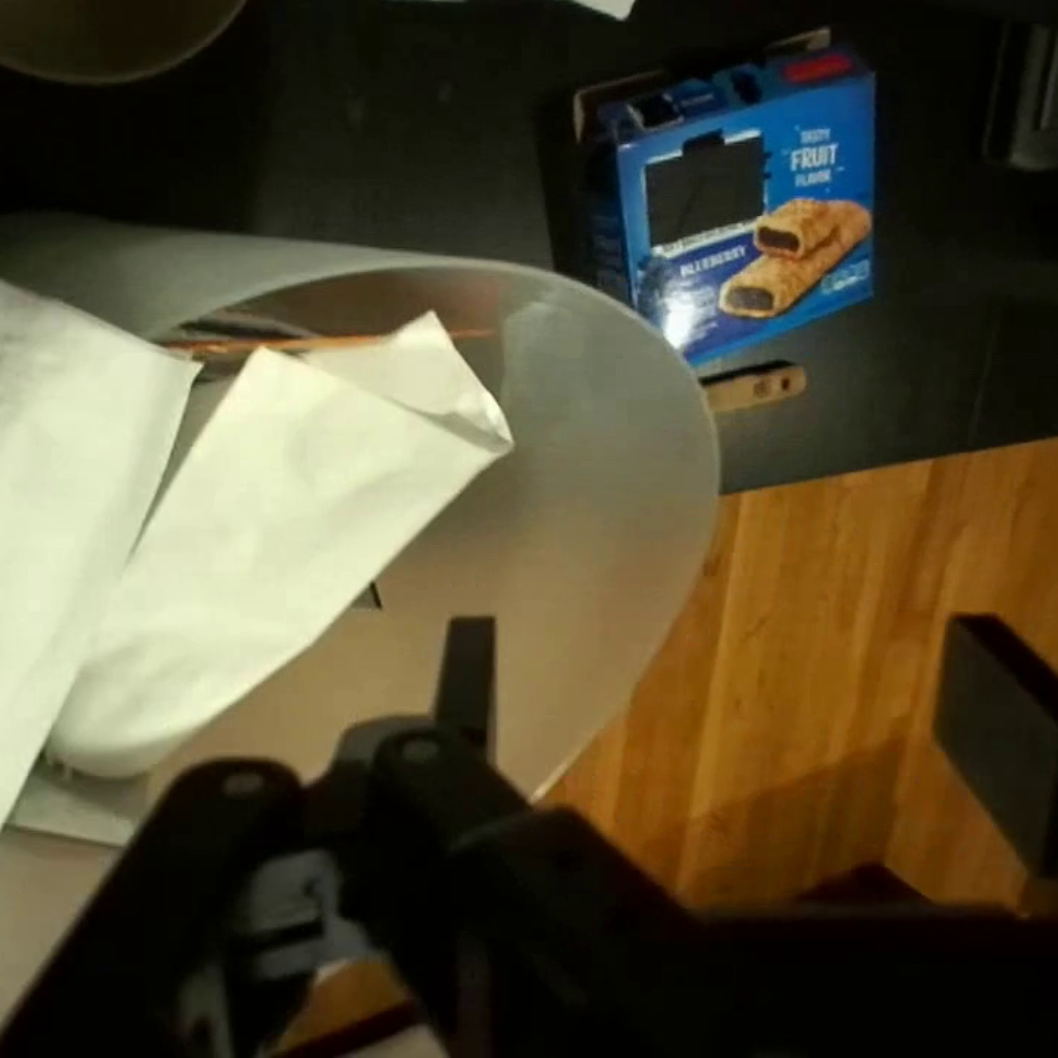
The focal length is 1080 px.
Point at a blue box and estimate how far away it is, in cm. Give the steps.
Pixel: (728, 156)
Endpoints: (708, 77), (771, 334)
Size in pixels = sqrt((771 - 708)^2 + (334 - 77)^2) = 265 px
Actual size ≈ 16.6 cm
Distance = focal length * actual size / size in pixels = 1080 * 16.6 / 265 = 67.7 cm
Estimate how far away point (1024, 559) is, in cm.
263.9
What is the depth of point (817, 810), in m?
2.574
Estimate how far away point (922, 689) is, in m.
2.612
